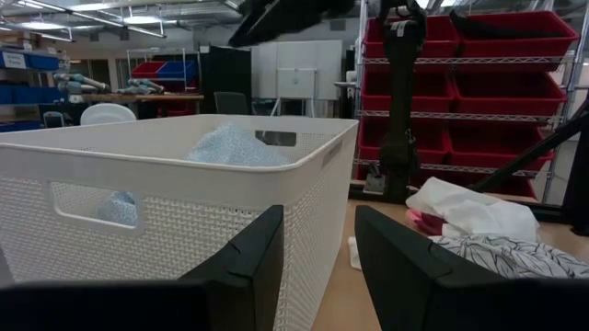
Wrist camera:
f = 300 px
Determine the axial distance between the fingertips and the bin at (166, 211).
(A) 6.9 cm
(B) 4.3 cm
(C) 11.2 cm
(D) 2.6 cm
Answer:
A
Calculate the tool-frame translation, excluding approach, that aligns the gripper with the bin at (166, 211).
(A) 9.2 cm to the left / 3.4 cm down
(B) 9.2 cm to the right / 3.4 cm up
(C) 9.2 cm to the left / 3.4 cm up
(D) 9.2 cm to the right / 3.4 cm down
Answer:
A
